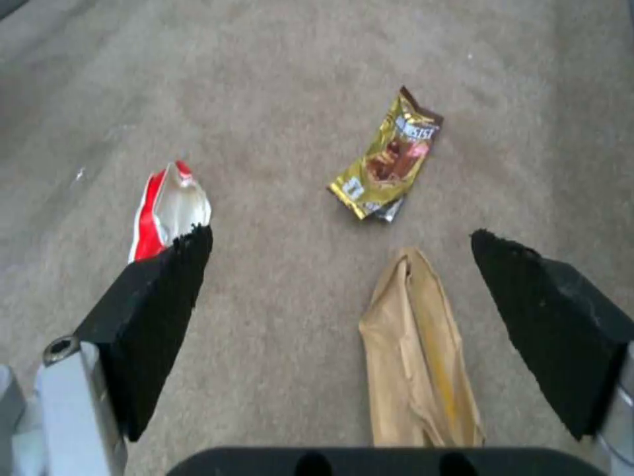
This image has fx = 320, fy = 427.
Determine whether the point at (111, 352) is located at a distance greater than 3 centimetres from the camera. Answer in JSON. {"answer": true}
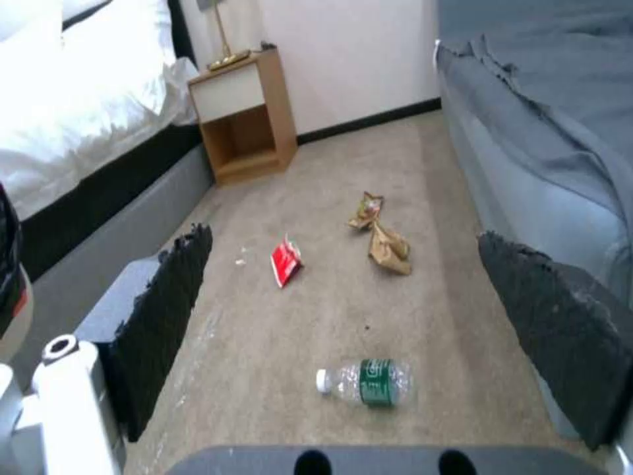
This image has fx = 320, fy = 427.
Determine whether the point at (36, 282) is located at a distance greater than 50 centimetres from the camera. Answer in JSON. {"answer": true}
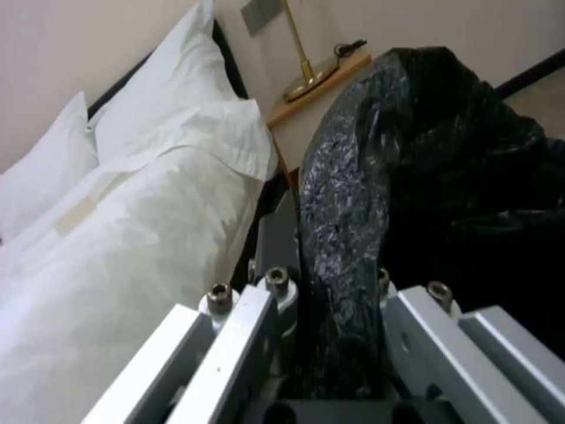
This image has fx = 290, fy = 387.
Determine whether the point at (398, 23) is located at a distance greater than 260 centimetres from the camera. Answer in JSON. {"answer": false}
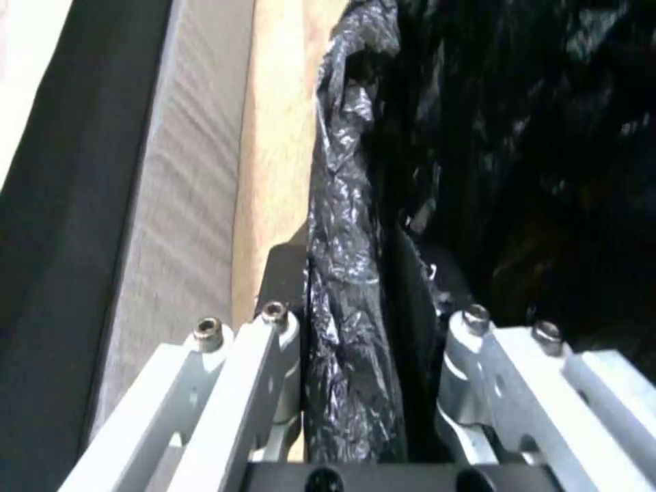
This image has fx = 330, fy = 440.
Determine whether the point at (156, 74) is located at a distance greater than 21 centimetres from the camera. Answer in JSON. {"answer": true}
